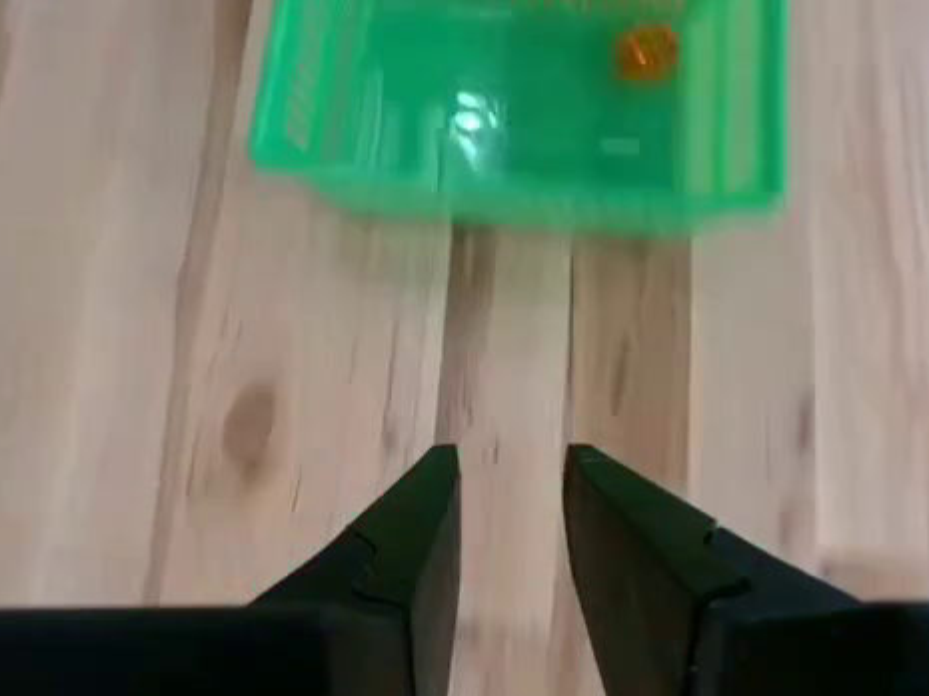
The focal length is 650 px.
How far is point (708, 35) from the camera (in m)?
0.23
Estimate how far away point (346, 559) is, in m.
0.07
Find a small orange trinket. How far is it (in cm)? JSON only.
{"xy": [650, 43], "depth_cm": 24.0}
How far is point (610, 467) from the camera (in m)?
0.10
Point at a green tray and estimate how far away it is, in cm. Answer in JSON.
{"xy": [450, 109], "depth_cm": 24.4}
